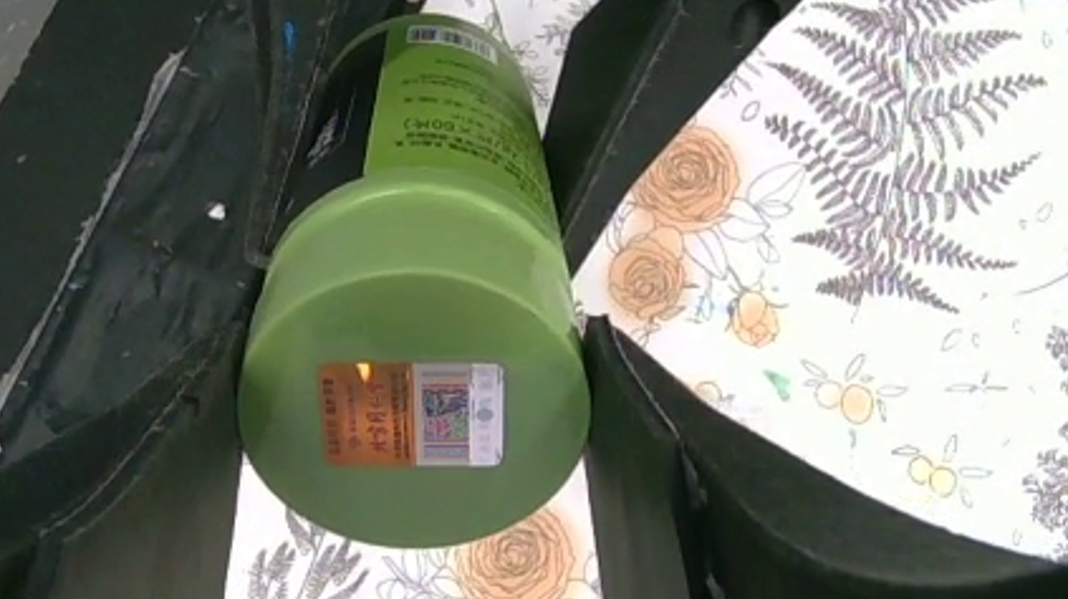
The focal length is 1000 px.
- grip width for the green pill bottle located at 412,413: 4.4 cm
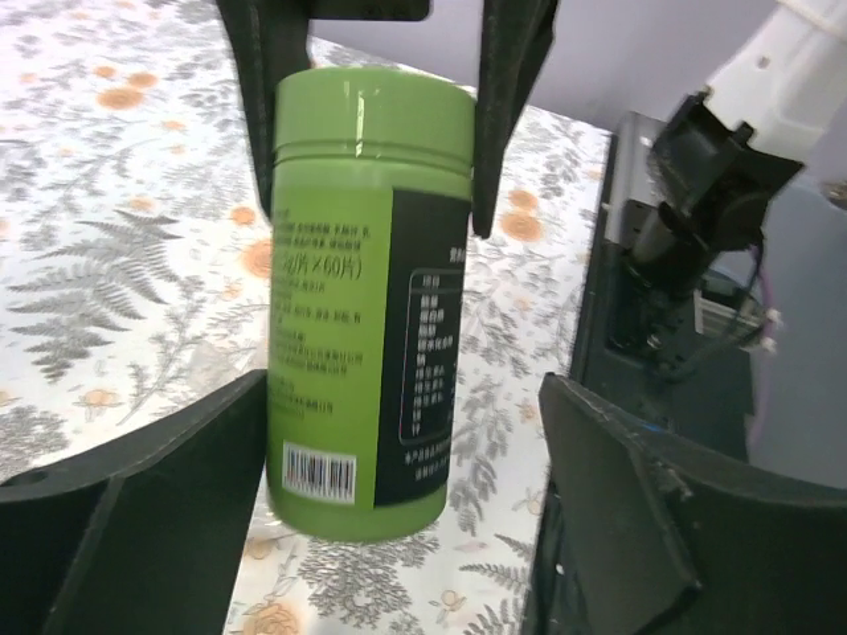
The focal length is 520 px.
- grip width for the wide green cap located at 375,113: 1.8 cm
